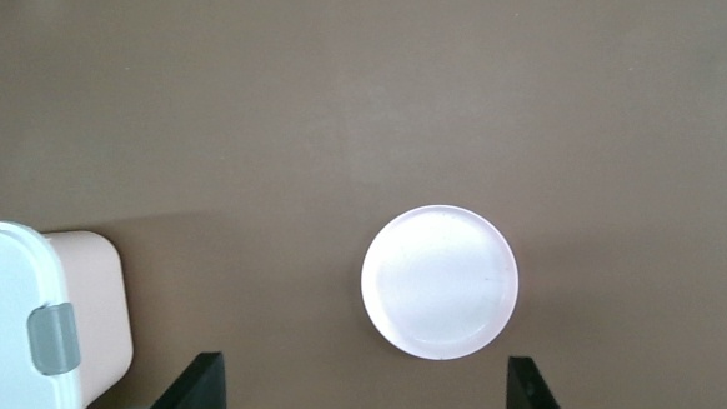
How far ahead of your fingertips is the pink plate at 440,282, counting only the way the gripper faces? 0.417 m.
The pink plate at 440,282, left of the hand or right of it? Right.
